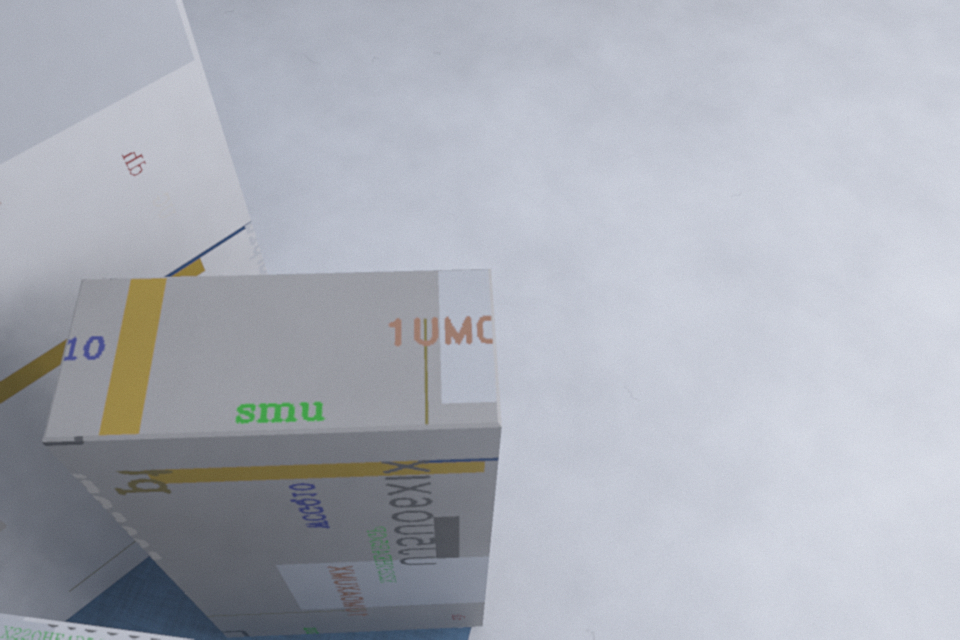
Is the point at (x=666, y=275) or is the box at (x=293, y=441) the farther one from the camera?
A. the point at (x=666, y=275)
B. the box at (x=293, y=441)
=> A
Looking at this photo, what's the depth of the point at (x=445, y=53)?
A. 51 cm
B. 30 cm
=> A
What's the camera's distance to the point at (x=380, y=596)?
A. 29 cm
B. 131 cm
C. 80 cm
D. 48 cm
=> A
